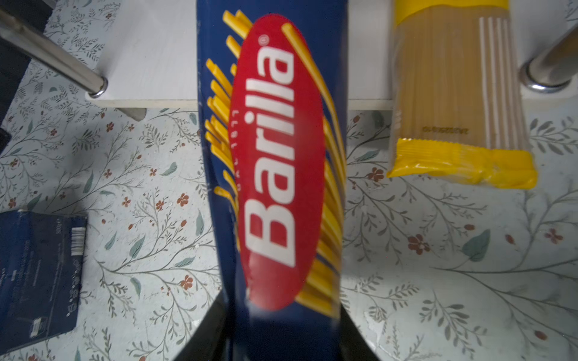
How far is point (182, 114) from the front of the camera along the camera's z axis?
0.309 meters

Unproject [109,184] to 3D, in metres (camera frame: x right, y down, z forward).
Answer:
(-0.257, 0.012, 0.306)

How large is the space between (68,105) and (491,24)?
593 millimetres

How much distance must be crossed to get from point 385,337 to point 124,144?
41.3 centimetres

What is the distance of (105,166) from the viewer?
1.040 feet

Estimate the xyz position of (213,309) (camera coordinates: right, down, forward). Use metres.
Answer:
(-0.024, 0.046, 0.074)

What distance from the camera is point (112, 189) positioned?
302 mm

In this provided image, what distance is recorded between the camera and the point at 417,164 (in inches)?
5.35

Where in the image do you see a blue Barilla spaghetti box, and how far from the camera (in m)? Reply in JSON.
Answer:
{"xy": [278, 156], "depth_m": 0.058}

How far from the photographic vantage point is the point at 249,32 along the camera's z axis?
0.213 ft

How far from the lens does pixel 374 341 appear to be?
0.189 metres

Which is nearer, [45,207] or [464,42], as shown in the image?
[464,42]

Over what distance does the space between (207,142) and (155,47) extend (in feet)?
0.888

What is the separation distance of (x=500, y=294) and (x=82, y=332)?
45.9cm

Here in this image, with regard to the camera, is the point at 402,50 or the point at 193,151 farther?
the point at 193,151

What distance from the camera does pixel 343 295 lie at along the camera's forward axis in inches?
8.03

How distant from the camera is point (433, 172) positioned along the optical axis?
136 mm

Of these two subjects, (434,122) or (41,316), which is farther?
(41,316)
